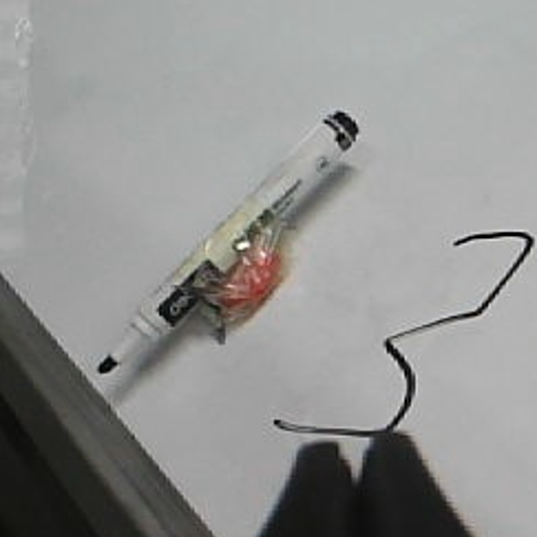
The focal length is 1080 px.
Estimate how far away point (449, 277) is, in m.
0.39
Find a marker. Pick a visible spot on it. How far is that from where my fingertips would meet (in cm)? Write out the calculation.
Where the fingertips would meet: pixel (366, 518), depth: about 11.7 cm
Marker: pixel (314, 158), depth: about 42.7 cm
Forward = object depth - fingertip depth = 42.7 - 11.7 = 31.0 cm
Right of the fingertips: about -1.9 cm
Down from the fingertips: about -5.8 cm
Total distance = sqrt(forward^2 + right^2 + down^2) = sqrt(31.0^2 + (-1.9)^2 + (-5.8)^2) = 31.6 cm
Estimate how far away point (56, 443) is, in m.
0.43
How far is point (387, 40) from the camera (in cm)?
49.4
